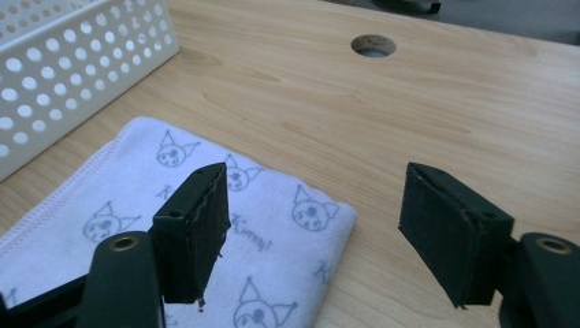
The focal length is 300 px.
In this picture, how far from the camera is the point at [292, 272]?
0.150m

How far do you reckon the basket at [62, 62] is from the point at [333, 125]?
0.221m

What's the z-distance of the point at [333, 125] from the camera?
0.252m

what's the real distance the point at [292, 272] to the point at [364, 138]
0.131m

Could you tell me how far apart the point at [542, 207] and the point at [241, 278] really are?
0.198m

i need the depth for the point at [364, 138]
0.239m

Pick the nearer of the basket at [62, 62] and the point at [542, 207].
the point at [542, 207]

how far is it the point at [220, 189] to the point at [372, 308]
0.118m

